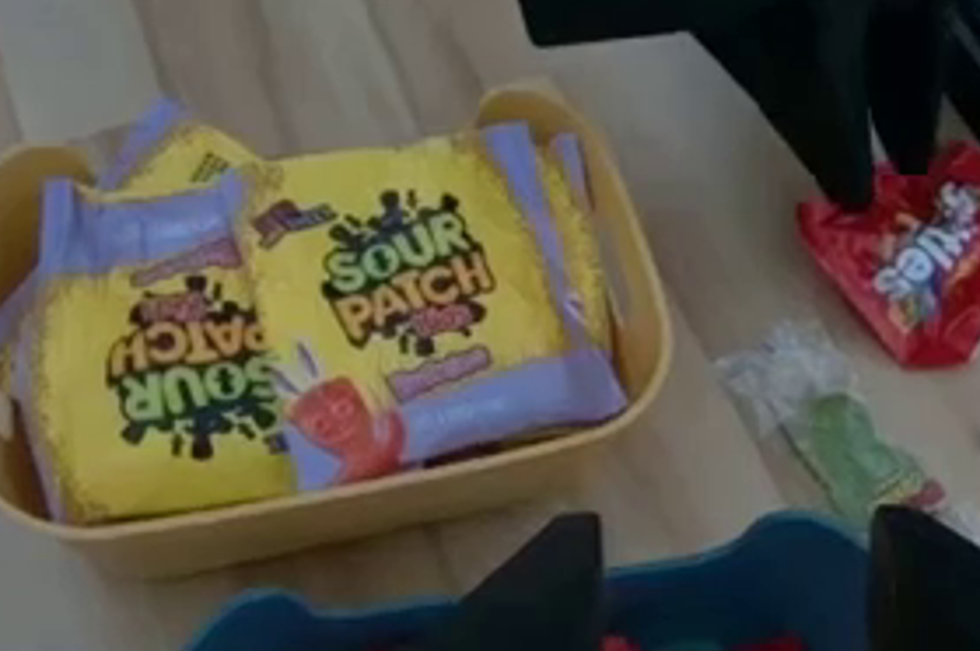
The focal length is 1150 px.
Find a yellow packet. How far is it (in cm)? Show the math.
Pixel: (145, 372)
Edge pixels: (16, 366), (257, 321)
Apparent size = √((257 - 16)² + (366 - 321)²) = 245 px
Physical size ≈ 5.2 cm
Depth = focal length · physical size / apparent size = 1150 · 5.2 / 245 = 24.4 cm
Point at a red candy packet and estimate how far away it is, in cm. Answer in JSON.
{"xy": [960, 232], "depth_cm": 35.1}
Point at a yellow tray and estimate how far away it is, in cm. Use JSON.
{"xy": [215, 537], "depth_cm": 24.5}
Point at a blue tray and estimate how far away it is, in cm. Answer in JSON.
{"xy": [775, 586], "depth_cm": 26.3}
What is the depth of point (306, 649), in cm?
24.9
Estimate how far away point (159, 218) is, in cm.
26.2
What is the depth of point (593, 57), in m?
0.382
